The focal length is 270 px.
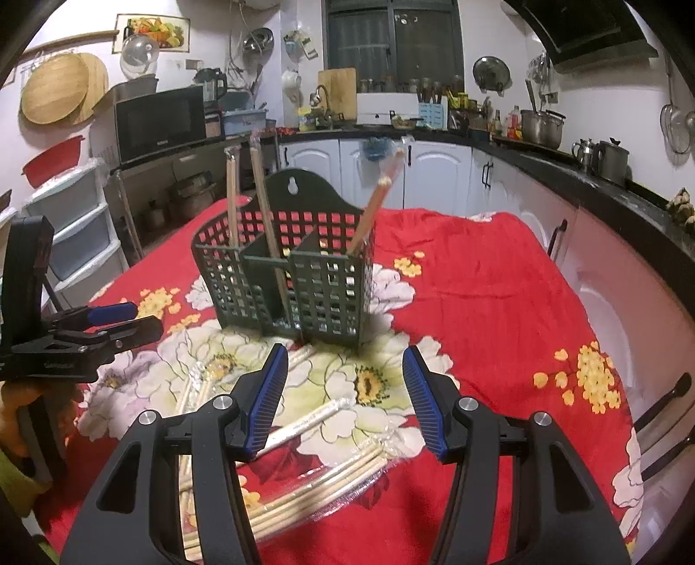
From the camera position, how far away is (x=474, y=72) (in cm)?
134.2

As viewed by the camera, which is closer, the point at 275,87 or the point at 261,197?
the point at 261,197

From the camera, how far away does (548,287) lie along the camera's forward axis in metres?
0.304

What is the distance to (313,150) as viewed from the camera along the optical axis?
157.3 centimetres

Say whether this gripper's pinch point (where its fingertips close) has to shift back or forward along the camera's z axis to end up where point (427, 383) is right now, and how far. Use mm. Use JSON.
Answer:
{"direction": "back", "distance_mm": 38}

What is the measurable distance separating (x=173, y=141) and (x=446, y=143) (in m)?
1.409

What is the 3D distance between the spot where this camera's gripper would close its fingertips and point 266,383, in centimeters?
5.0

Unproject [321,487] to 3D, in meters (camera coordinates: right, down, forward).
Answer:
(-0.016, 0.140, 0.145)

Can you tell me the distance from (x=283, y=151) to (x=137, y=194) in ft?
3.268

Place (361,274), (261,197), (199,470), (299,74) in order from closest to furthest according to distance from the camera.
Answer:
(199,470)
(361,274)
(261,197)
(299,74)

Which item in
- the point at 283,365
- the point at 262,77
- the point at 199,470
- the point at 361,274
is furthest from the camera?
the point at 262,77

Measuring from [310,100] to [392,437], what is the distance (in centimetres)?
203.4

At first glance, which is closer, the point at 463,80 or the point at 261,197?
the point at 261,197

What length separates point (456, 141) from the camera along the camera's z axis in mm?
1300

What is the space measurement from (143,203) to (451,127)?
2073mm

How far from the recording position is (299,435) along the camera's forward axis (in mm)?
184

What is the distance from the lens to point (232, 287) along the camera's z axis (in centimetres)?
25.7

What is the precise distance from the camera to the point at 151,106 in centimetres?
62.9

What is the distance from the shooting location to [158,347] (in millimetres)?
256

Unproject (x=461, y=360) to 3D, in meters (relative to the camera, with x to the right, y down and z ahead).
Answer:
(0.112, 0.072, 0.232)

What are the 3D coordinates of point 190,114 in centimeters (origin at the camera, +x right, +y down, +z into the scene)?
(-62.6, -69.3, 78.0)

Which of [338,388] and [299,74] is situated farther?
[299,74]

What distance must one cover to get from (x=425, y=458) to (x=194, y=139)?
1208 millimetres

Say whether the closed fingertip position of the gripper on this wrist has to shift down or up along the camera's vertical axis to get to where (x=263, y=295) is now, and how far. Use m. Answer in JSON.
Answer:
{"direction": "up", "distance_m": 0.026}

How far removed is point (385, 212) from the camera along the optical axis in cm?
55.5

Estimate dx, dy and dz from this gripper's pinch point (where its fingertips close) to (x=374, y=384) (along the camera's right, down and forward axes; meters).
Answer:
(0.024, 0.051, 0.094)

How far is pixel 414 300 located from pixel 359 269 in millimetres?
127
